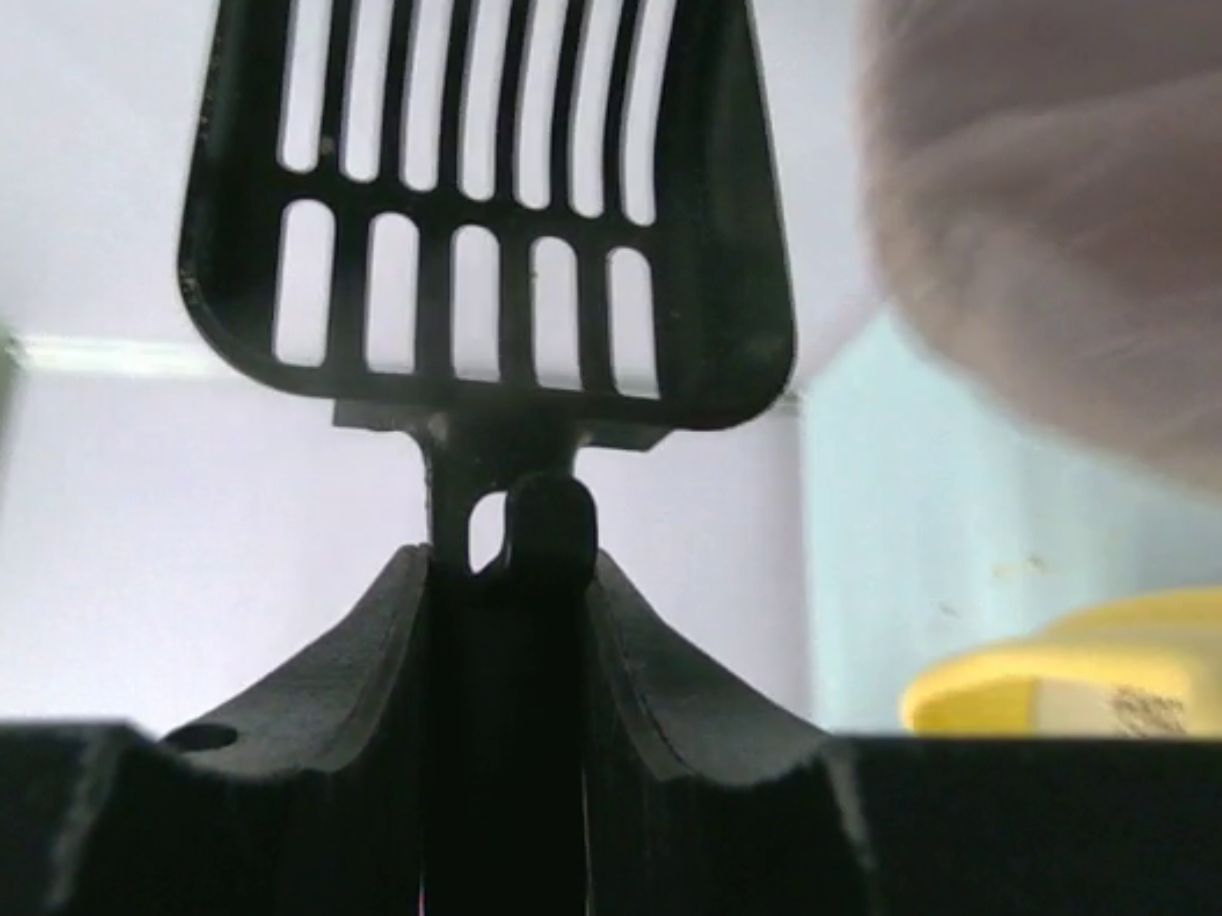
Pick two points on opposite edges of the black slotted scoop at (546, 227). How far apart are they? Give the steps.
Actual size ≈ 9.9 cm
Endpoints: (184, 227), (780, 227)
Size in the image = 780 - 184 = 596 px
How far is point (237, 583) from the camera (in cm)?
102.8
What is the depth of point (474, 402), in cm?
13.7
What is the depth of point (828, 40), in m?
0.535
